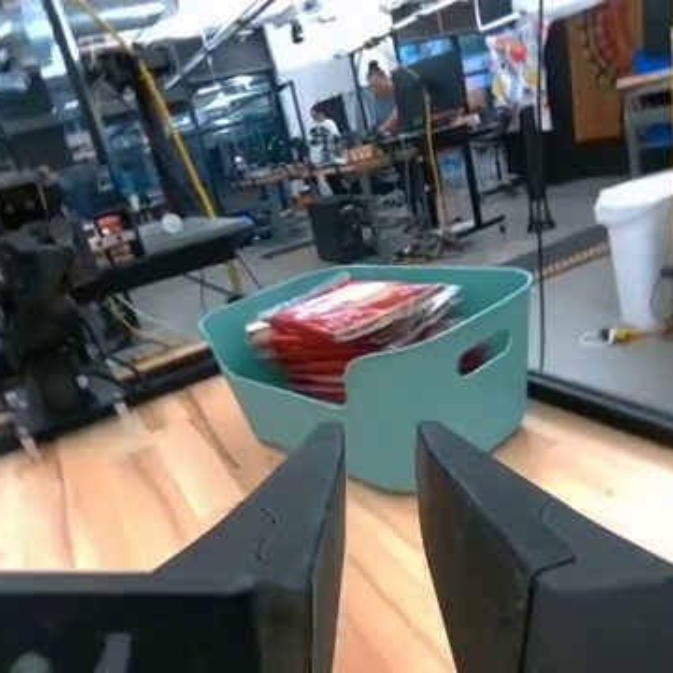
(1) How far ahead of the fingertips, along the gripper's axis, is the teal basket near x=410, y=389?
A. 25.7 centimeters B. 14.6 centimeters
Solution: A
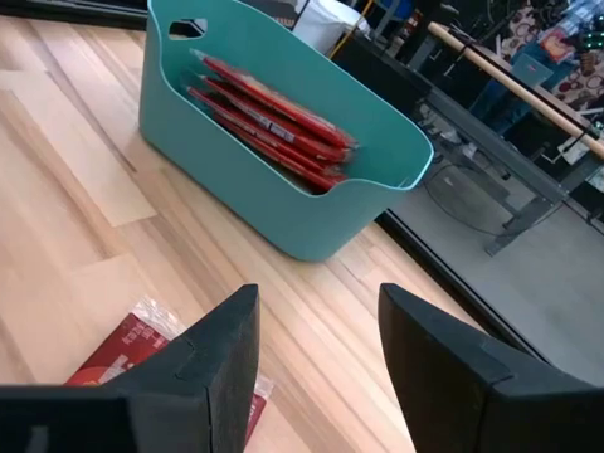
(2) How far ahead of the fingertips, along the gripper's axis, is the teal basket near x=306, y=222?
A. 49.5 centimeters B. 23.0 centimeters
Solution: B
